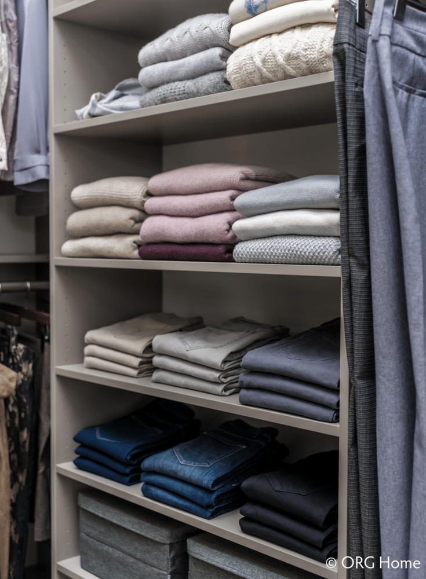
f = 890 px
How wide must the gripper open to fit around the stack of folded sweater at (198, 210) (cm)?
26.8cm
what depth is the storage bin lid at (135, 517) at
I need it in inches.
94.2in
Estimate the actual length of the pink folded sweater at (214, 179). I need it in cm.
36.0cm
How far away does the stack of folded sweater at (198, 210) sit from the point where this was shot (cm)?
223.2cm
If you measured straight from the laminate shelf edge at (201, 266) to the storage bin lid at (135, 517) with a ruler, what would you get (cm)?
72.6cm
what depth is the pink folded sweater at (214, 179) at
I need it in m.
2.210m
